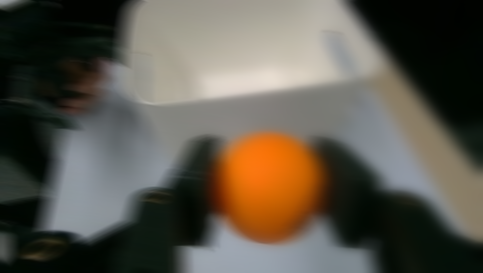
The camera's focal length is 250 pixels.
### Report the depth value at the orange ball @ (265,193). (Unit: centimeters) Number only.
7.6

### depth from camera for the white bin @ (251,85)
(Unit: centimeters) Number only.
43.0

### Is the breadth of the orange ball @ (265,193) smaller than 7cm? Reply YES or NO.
YES

